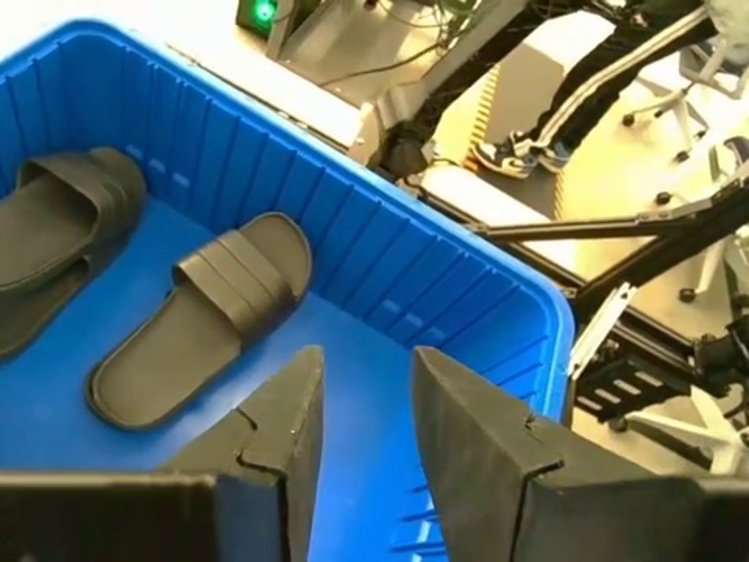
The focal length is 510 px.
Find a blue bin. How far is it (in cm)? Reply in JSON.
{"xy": [415, 286], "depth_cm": 55.7}
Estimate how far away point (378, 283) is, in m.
0.576
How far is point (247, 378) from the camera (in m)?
0.557
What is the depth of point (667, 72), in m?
2.911
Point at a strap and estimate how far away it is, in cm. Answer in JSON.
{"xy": [228, 270], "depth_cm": 47.3}
